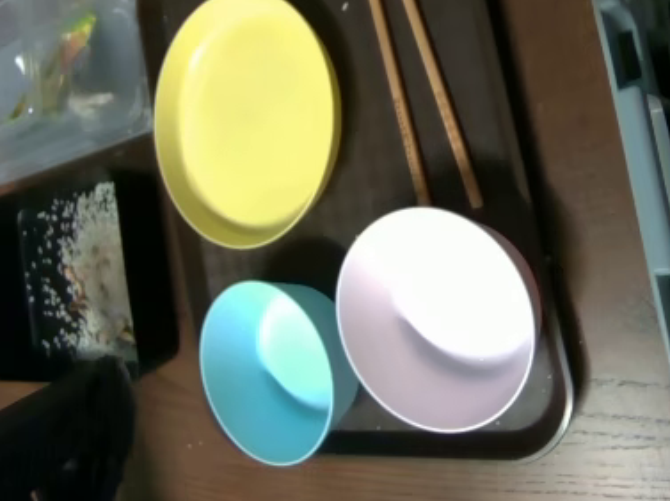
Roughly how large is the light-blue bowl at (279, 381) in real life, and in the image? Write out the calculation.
Actual span ≈ 12.1 cm
Edges: (248, 281), (304, 459)
Span in pixels = √((304 - 248)² + (459 - 281)²) = 187 px
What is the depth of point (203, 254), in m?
0.466
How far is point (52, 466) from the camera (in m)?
0.076
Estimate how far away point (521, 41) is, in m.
0.320
